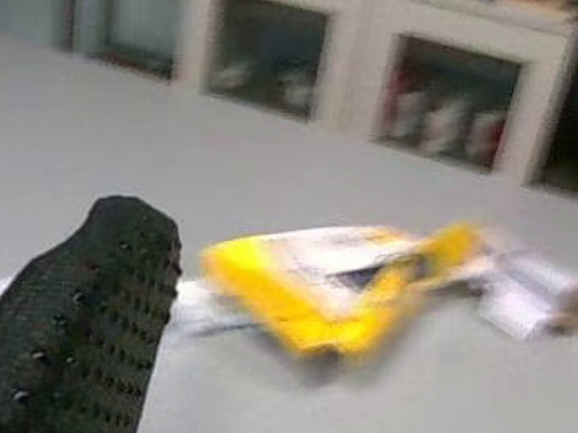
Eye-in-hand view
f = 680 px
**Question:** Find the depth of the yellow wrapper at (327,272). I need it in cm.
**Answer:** 49.0

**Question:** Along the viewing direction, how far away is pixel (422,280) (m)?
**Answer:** 0.490

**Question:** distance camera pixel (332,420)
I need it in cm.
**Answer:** 39.2

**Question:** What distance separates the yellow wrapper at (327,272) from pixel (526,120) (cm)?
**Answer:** 87.8

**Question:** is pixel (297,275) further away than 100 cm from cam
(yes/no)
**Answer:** No

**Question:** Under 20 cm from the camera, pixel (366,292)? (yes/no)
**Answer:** No

